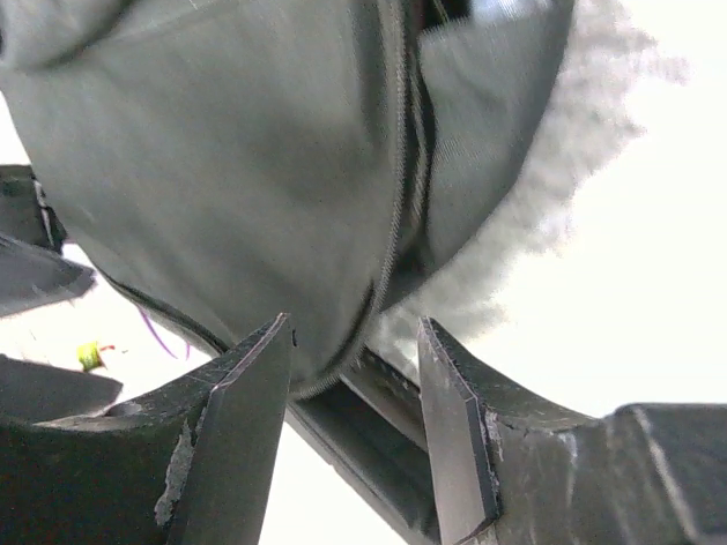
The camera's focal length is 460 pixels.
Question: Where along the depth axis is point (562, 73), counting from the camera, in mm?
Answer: 169 millimetres.

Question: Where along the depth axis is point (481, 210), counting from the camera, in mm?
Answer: 144 millimetres.

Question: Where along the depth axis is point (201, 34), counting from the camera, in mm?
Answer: 185 millimetres.

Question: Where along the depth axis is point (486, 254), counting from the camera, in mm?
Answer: 212 millimetres.

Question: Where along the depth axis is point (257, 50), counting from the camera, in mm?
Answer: 170 millimetres.

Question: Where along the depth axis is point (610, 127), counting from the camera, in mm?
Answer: 163 millimetres.

